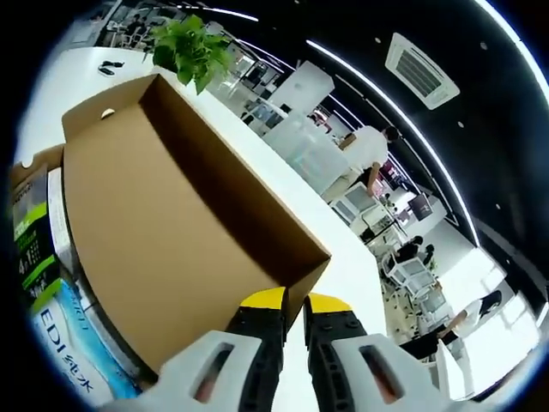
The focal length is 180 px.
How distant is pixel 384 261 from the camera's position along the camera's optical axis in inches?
100.65

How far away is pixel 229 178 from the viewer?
0.137 meters

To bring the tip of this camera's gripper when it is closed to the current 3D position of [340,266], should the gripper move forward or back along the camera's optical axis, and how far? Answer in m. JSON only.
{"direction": "forward", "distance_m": 0.424}

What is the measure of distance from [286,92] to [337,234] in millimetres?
5295

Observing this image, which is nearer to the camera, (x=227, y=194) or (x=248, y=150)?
(x=227, y=194)

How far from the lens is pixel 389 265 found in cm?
242.4

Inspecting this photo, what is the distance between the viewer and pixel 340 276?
50.6 centimetres

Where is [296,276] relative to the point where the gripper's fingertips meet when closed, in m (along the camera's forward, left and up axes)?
(0.018, 0.005, -0.001)

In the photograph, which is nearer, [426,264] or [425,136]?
[426,264]

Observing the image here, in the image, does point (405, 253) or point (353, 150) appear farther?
point (405, 253)

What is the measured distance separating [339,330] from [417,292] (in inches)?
142.00

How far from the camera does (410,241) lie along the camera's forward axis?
2500mm

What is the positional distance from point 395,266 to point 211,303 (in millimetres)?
2791

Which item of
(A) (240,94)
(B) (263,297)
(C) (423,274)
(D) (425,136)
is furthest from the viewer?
(A) (240,94)

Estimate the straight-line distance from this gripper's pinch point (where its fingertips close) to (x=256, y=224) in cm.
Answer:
5.9

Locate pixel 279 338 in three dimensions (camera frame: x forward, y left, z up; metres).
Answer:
(0.062, 0.004, -0.054)

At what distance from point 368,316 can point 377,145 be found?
5.995 ft

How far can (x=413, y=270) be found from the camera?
2.216m

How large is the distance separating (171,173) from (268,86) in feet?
19.096

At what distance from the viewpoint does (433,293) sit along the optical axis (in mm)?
2545

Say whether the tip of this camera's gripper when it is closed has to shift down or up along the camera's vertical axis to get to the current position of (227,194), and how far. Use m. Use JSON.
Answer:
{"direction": "up", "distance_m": 0.068}

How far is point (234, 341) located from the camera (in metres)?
0.054

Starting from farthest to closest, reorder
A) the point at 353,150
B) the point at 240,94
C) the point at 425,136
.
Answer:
the point at 240,94 → the point at 425,136 → the point at 353,150

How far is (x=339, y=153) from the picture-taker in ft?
3.063

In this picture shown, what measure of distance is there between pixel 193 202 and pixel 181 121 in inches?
3.34

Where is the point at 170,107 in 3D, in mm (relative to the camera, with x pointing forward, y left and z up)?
(140, 129, 111)

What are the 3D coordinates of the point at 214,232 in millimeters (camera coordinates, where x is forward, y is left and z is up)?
(133, 59, -17)
